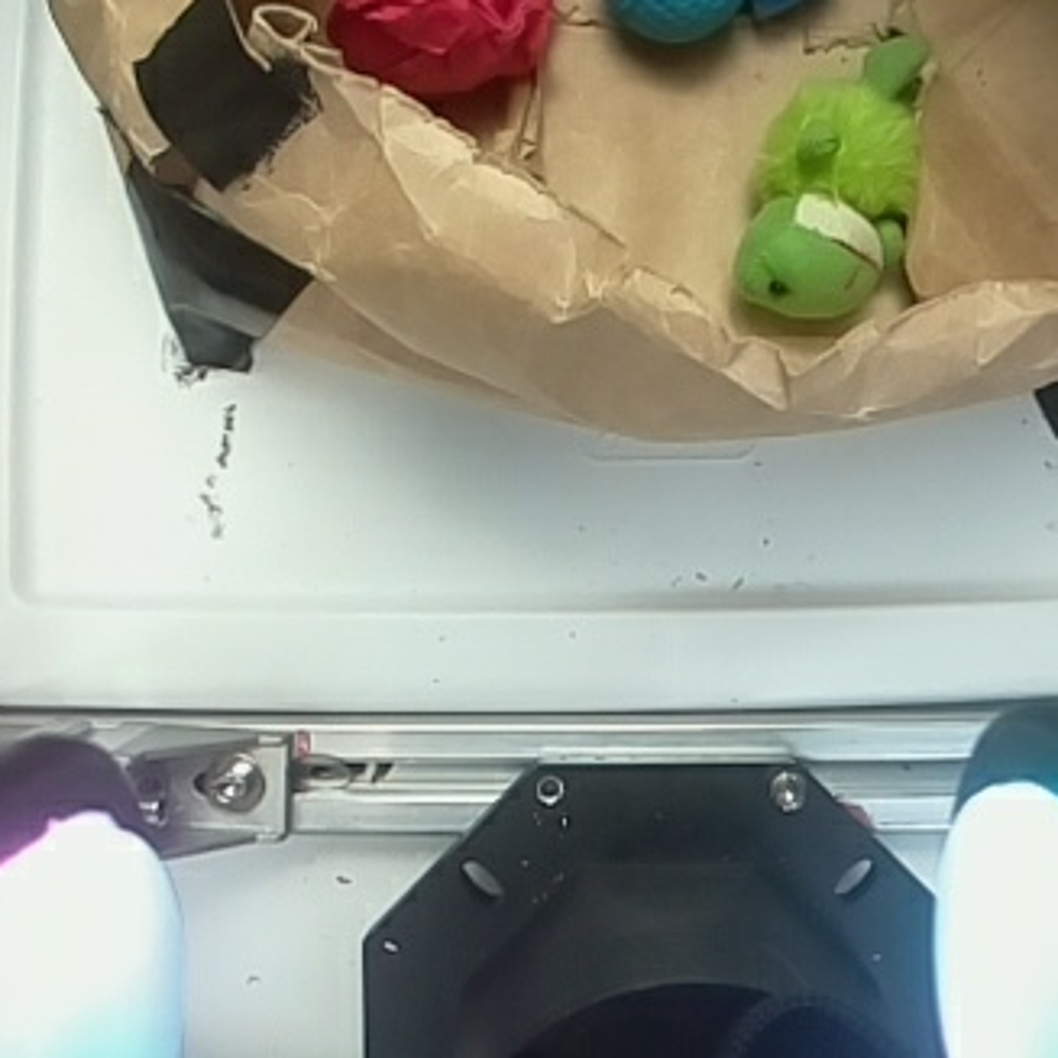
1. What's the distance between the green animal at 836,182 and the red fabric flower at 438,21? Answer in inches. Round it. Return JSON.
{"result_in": 4}
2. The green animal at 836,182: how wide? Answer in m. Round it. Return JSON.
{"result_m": 0.04}
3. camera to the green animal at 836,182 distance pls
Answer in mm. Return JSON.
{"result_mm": 258}
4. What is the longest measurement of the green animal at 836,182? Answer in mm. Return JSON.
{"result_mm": 59}
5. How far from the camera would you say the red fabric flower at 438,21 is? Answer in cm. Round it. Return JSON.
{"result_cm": 24}
